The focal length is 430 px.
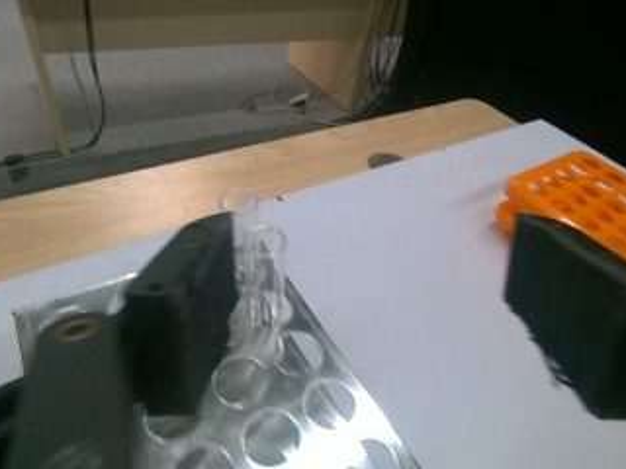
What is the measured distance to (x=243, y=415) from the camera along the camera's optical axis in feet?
0.47

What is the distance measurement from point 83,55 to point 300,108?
0.83 m

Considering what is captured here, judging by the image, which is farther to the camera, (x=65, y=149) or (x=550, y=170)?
(x=65, y=149)

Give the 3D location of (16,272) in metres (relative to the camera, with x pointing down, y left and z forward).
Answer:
(0.025, 0.193, 0.282)

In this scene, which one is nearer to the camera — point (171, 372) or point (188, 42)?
point (171, 372)

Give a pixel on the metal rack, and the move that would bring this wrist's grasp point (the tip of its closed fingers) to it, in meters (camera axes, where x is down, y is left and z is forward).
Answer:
[306, 411], offset (0.059, 0.016, 0.035)

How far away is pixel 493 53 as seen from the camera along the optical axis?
1236 mm

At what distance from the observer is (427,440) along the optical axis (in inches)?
8.60

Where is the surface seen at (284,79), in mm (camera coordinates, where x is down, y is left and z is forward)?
(-755, 136, 2068)

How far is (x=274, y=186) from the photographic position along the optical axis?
38.9 cm

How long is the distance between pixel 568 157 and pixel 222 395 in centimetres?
36.7

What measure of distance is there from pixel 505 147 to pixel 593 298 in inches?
17.39

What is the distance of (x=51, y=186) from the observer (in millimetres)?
1297

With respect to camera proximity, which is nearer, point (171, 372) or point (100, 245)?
point (171, 372)

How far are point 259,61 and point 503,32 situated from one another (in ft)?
4.33

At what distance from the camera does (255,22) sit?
4.805ft

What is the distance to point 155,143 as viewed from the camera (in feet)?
5.01

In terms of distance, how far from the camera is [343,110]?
6.260 feet
